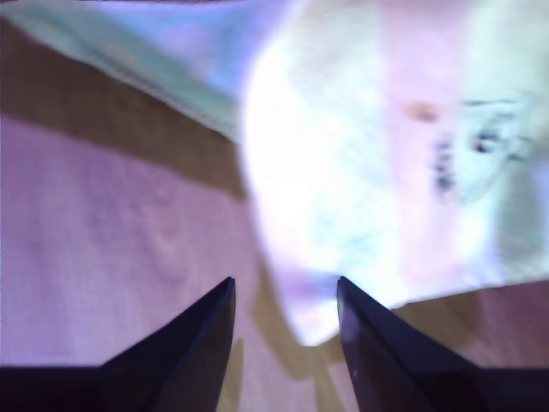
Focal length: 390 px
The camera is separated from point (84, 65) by 24 centimeters.
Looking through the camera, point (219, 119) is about 25 centimeters away.
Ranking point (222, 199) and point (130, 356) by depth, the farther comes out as point (222, 199).
